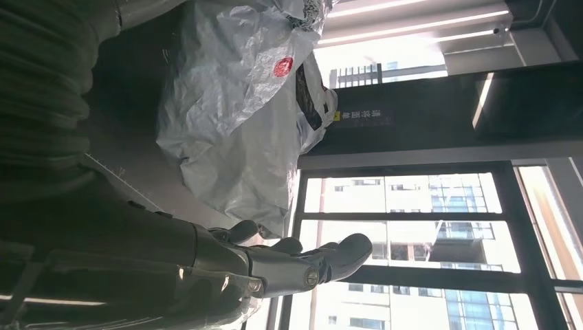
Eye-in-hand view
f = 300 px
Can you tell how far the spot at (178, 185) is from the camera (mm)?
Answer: The estimated depth of the spot at (178, 185) from the camera is 412 mm.
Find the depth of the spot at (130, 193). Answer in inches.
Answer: The estimated depth of the spot at (130, 193) from the camera is 12.8 in.
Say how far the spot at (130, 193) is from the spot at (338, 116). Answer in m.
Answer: The actual distance between the spot at (130, 193) and the spot at (338, 116) is close to 0.336 m.
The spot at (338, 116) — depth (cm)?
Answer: Looking through the camera, the spot at (338, 116) is about 50.4 cm away.
